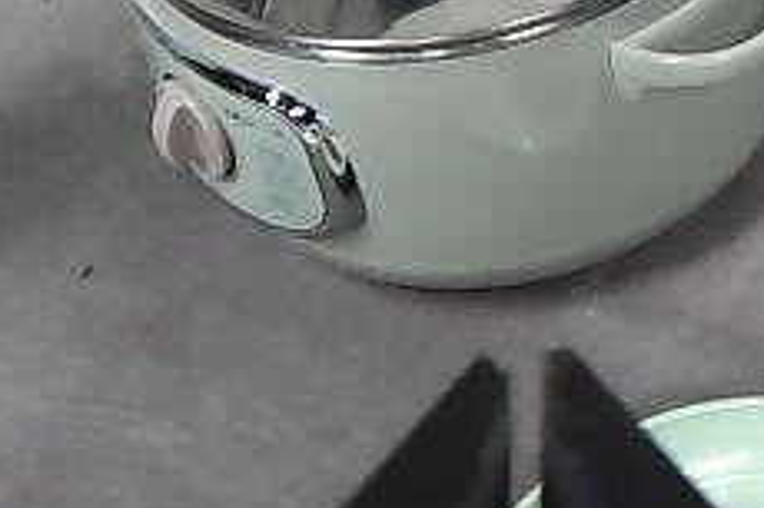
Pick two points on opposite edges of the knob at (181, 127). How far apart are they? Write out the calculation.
Actual size ≈ 3.2 cm
Edges: (152, 106), (229, 164)
Size in the image = √((229 − 152)² + (164 − 106)²) = 96 px
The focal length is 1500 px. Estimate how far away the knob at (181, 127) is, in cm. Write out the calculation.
Depth = focal length × actual size ÷ size in the image = 1500 × 3.2 ÷ 96 = 50.0 cm
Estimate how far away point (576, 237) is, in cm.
51.2
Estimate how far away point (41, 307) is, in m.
0.58
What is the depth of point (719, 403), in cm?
47.9
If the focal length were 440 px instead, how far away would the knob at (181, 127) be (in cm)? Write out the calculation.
Depth = focal length × actual size ÷ size in the image = 440 × 3.2 ÷ 96 = 14.7 cm
